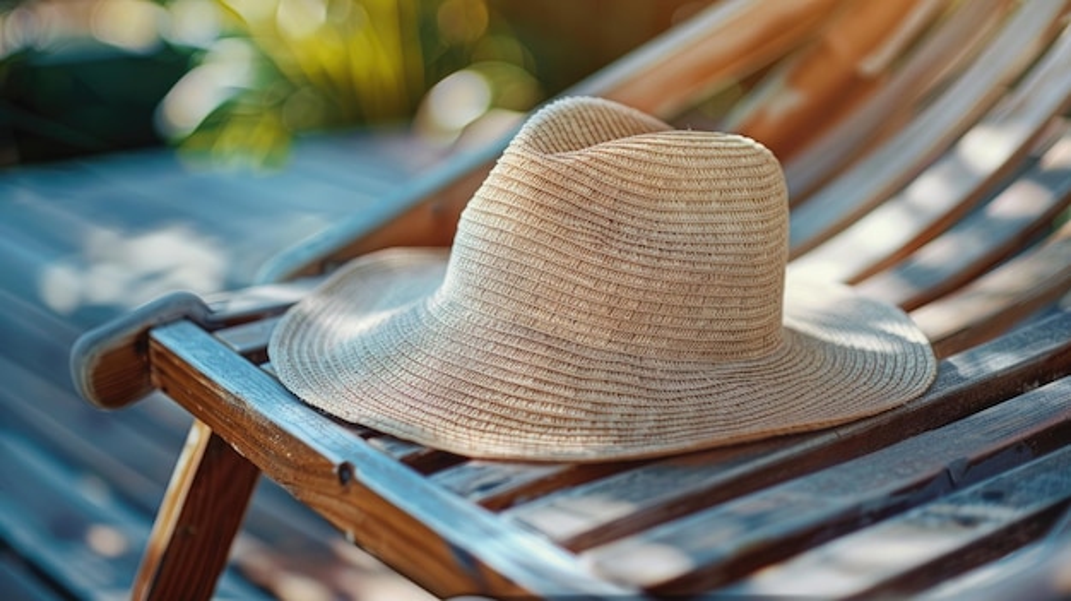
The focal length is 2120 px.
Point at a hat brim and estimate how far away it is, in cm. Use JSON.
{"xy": [567, 382], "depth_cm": 114.4}
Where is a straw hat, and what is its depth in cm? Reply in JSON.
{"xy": [603, 309], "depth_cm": 116.4}
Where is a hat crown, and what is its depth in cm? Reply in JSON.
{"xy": [627, 237], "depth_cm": 116.8}
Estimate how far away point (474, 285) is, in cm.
118.8
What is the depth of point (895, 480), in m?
1.076
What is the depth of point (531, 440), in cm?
110.9
